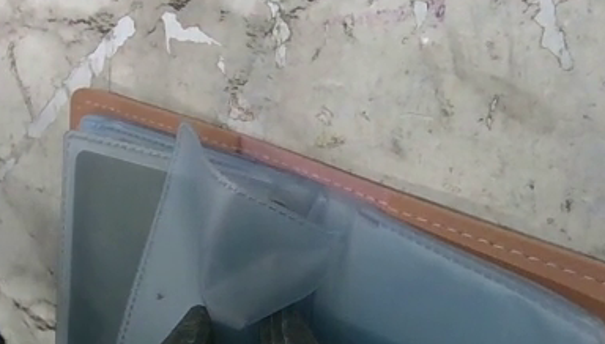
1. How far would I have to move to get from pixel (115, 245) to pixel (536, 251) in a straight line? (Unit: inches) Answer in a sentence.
The straight-line distance between pixel (115, 245) and pixel (536, 251) is 3.8 in.
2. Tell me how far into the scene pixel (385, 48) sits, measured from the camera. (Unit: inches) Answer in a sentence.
Pixel (385, 48) sits 5.3 in from the camera.
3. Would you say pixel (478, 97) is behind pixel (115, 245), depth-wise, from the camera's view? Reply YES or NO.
NO
